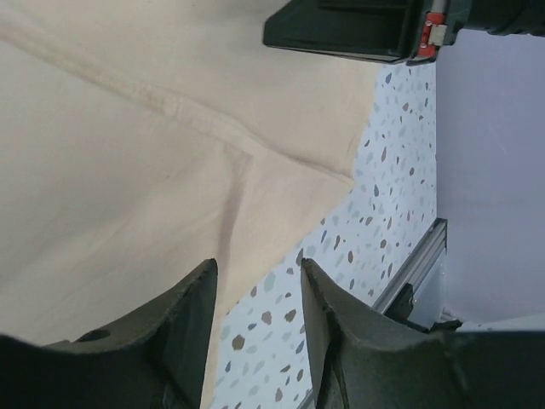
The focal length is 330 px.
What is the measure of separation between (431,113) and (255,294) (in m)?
0.46

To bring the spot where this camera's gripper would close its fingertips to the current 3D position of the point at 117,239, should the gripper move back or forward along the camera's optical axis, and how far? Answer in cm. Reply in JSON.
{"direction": "forward", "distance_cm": 6.8}

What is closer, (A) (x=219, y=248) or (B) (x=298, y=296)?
(A) (x=219, y=248)

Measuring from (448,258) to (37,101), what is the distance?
0.82 metres

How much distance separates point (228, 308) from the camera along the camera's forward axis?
30.7cm

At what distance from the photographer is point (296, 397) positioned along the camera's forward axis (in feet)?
1.40

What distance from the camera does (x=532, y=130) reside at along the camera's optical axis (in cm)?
53.8

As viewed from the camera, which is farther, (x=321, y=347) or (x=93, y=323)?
(x=93, y=323)

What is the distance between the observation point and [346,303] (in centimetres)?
9.2

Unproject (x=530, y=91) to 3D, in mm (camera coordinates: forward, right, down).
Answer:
(513, 394, -181)

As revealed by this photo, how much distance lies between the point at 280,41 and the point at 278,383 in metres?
0.36

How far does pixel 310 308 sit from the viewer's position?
10.1cm

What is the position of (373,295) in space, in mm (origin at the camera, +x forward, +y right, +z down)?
(542, 156, 144)

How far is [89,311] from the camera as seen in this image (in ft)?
0.70

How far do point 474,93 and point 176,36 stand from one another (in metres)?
0.53

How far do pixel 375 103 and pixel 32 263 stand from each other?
1.315 feet

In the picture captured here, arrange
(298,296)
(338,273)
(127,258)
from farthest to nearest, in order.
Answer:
(338,273) > (298,296) > (127,258)

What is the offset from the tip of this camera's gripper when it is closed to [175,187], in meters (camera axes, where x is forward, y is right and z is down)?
(0.093, -0.066, -0.039)

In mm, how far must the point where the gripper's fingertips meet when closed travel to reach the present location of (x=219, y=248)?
143

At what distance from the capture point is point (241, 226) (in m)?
0.30

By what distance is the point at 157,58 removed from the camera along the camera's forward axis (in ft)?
0.70

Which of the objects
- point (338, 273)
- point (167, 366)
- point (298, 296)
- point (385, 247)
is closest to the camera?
point (167, 366)

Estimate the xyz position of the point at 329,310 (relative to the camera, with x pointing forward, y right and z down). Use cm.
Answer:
(8.7, 1.3, 2.7)

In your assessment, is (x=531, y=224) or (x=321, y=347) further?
(x=531, y=224)

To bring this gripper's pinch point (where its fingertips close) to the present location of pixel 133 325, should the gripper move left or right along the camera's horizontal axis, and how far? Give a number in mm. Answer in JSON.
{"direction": "left", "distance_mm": 26}

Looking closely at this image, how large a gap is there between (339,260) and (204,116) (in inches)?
10.76

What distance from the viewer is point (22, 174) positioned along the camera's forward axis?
6.82 inches
